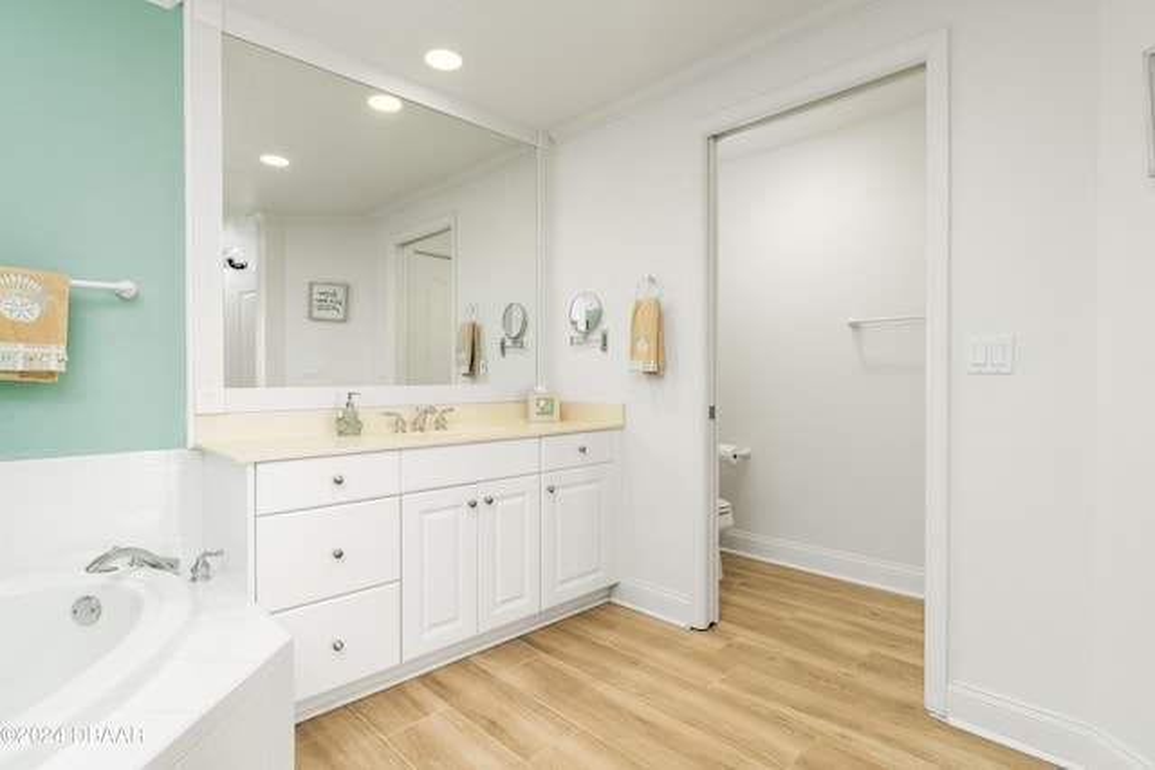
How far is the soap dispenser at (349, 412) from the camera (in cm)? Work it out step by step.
Edges: (349, 391), (349, 436)
Real span: about 17.7 cm
Span in pixels = 436 - 391 = 45 px
Focal length: about 600 px
Distance from the camera = focal length * real span / span in pixels = 600 * 17.7 / 45 = 236.0 cm
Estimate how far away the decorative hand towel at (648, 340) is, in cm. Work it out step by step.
Edges: (646, 297), (646, 374)
Real span: about 34.3 cm
Span in pixels = 374 - 297 = 77 px
Distance from the camera = focal length * real span / span in pixels = 600 * 34.3 / 77 = 267.3 cm
